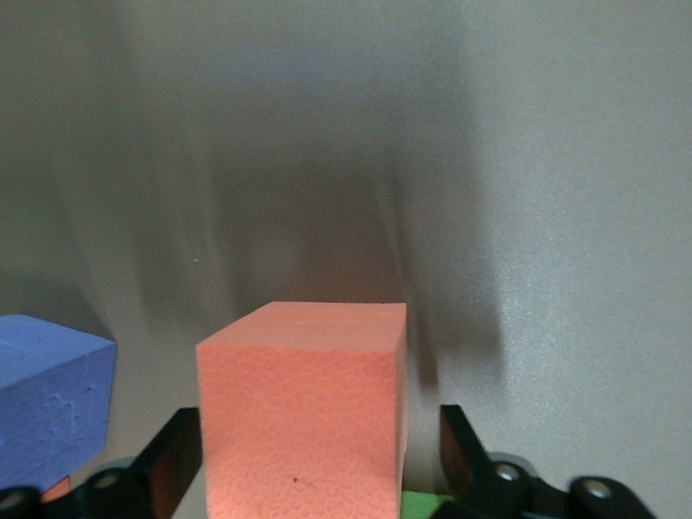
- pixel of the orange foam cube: (x=304, y=415)
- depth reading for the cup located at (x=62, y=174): can't see any cup
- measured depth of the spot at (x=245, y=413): 4.8 inches
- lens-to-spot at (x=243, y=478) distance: 4.9 inches
